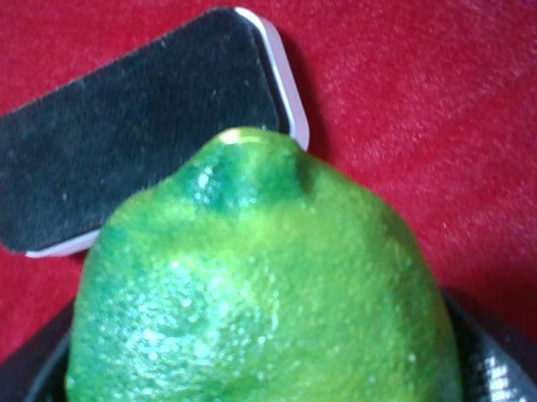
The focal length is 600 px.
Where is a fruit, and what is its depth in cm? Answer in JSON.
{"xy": [254, 285], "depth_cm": 7.8}
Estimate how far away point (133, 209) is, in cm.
9.0
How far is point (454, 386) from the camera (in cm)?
8.6
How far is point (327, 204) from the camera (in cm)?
8.7
